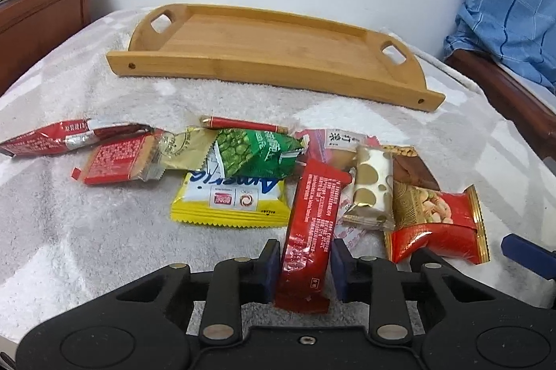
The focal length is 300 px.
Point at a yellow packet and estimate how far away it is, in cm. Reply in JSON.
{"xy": [210, 199], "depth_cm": 16.9}
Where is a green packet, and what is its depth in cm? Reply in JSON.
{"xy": [259, 154], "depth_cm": 18.0}
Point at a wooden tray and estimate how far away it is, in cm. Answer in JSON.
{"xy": [208, 41], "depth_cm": 33.8}
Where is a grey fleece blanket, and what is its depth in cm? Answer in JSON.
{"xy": [69, 242], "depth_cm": 14.0}
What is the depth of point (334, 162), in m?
0.215
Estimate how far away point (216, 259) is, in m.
0.163
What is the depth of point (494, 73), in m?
0.584
